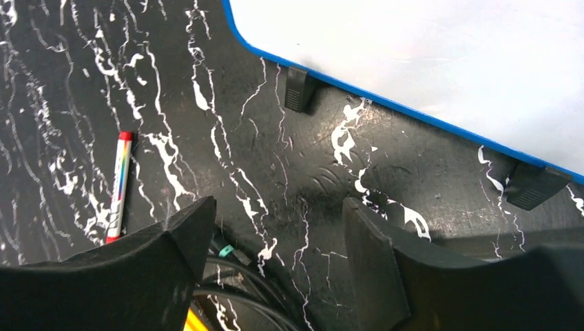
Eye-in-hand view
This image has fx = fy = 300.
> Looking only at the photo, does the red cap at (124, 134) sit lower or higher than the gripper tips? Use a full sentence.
The red cap at (124, 134) is higher in the photo.
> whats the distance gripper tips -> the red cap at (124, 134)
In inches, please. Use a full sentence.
The straight-line distance between the gripper tips and the red cap at (124, 134) is 7.6 in.
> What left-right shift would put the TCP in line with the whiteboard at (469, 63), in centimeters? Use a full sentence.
I need to move sideways to line up with the whiteboard at (469, 63), and the move is 10.0 cm right.
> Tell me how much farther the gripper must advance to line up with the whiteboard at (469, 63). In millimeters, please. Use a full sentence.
In the gripper's forward direction, the gap from the tips to the whiteboard at (469, 63) measures 56 mm.
